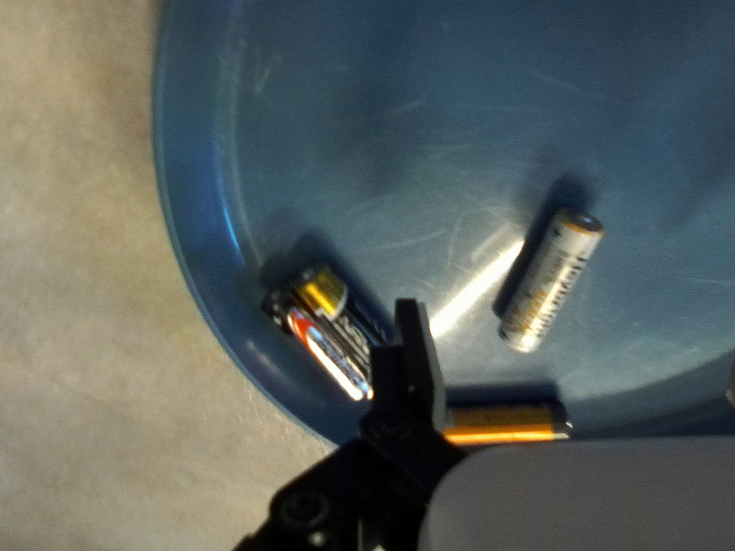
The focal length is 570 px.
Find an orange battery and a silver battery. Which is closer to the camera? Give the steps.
Orange battery: pixel (508, 423), depth ≈ 21.5 cm
Silver battery: pixel (548, 280), depth ≈ 17.7 cm
Compare the depths: 17.7 < 21.5
Closer: silver battery
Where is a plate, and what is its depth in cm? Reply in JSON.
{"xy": [378, 111], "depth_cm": 16.1}
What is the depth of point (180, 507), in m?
0.279
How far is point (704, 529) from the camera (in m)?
0.069
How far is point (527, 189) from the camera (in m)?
0.172
